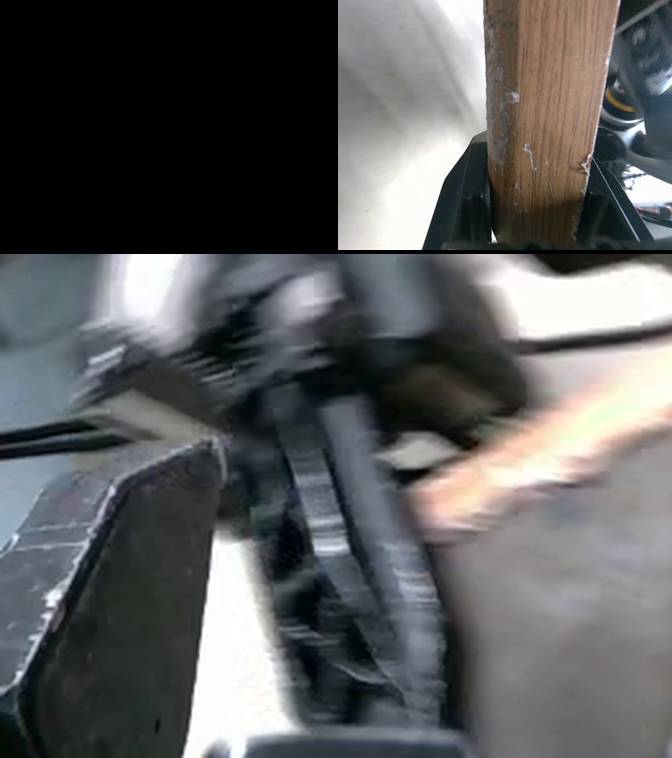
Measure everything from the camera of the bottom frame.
Judging by eye, the spot at pixel (207, 408) is 0.163 meters from the camera.
From where the picture was taken, the spot at pixel (325, 662) is about 0.122 meters away.
Between the spot at pixel (453, 710) and the spot at pixel (142, 670), the one more in the foreground is the spot at pixel (142, 670).
